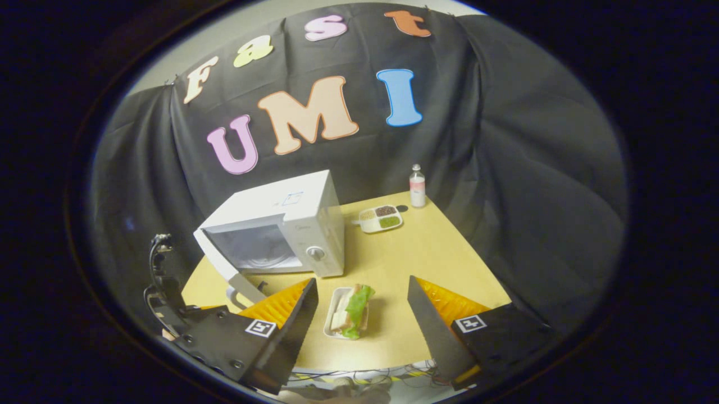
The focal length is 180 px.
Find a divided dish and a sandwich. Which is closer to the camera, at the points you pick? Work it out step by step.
Divided dish: pixel (381, 217), depth ≈ 67.3 cm
Sandwich: pixel (353, 310), depth ≈ 25.1 cm
Compare the depths: 25.1 < 67.3
Closer to the camera: sandwich
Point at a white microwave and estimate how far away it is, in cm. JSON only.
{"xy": [303, 210], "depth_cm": 37.5}
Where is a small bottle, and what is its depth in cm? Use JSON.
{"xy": [417, 186], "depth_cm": 66.7}
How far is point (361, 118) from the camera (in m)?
0.66
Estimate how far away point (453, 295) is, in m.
0.10
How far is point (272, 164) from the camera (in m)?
0.73
